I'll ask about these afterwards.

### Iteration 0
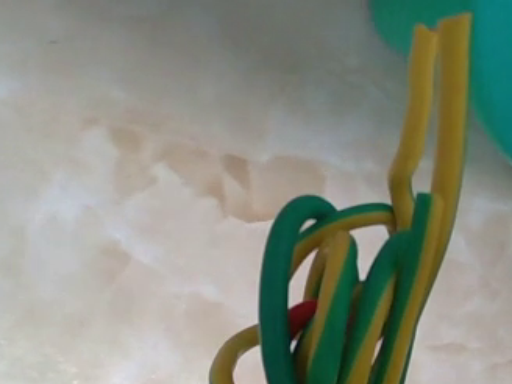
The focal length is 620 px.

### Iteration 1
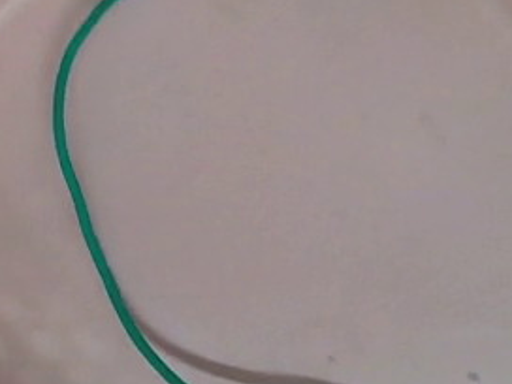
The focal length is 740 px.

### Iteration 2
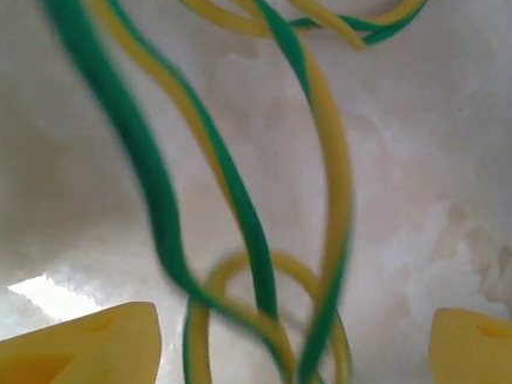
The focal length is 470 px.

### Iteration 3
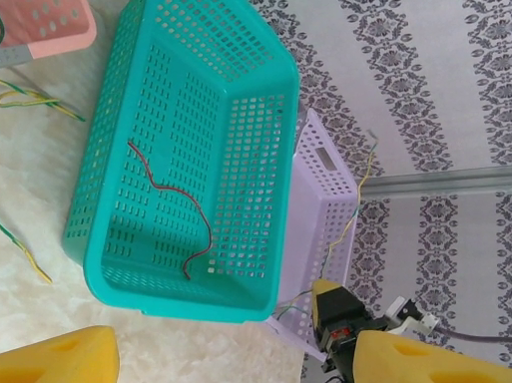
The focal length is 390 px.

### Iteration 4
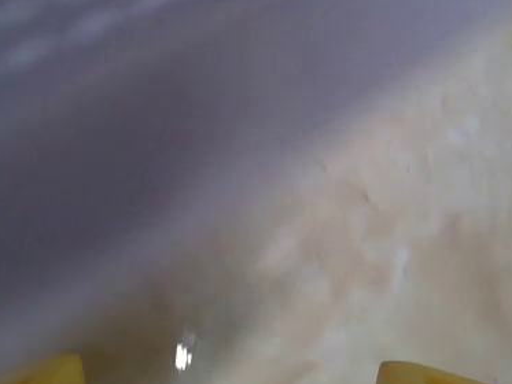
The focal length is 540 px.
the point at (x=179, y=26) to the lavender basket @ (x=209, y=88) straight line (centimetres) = 1.6
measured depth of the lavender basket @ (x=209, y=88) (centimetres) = 12.9
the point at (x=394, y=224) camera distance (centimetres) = 16.1
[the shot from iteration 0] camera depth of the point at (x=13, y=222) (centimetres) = 18.7
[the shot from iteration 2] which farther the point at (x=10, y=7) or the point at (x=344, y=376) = point at (x=344, y=376)
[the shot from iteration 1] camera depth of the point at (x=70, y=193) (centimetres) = 19.7
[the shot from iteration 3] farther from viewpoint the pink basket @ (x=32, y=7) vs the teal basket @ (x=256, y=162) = teal basket
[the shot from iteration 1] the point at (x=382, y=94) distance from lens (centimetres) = 21.1
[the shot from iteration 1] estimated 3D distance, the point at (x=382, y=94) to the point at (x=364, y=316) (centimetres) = 6.1
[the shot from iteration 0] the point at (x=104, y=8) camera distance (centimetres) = 18.4
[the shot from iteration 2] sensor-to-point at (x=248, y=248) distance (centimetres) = 12.7
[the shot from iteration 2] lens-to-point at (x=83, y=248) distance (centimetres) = 11.1
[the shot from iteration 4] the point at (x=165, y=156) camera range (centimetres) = 12.1
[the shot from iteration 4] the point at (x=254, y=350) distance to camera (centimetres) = 13.1
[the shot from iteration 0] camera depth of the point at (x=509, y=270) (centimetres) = 26.3
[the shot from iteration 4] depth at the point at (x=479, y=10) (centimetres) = 19.2
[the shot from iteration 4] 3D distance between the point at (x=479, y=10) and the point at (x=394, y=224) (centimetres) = 8.8
